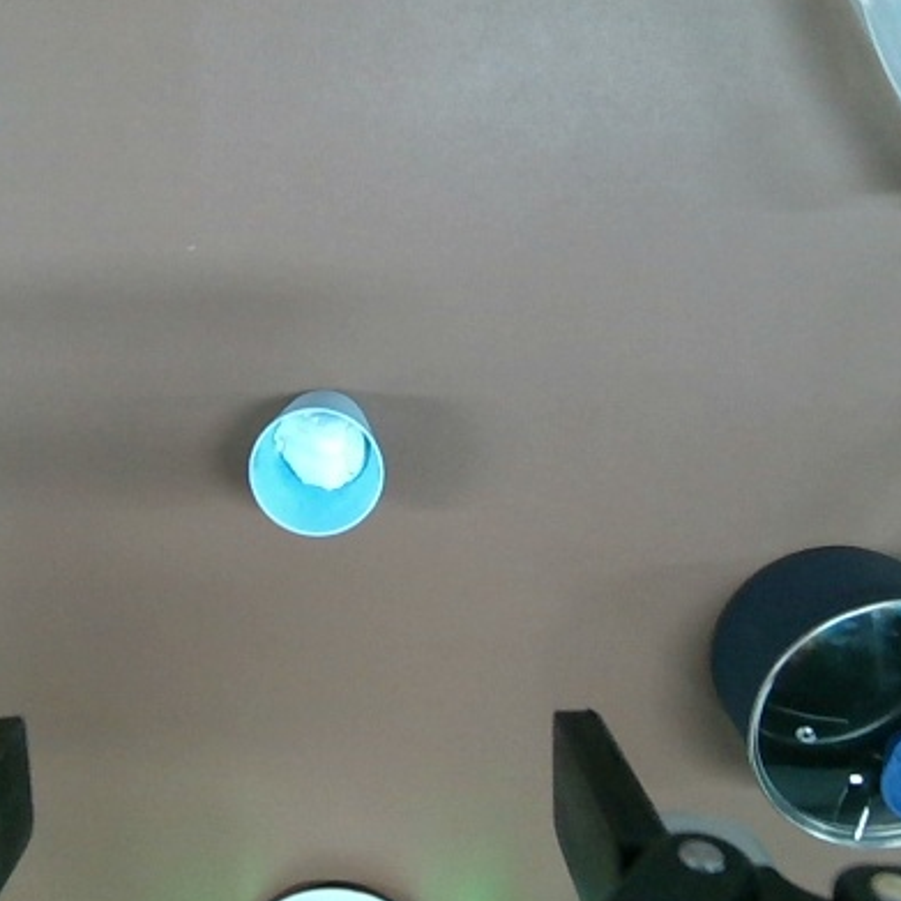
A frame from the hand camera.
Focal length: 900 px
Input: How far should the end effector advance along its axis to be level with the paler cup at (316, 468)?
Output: 39.9 cm.
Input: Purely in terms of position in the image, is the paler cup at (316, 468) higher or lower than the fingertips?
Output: Higher.
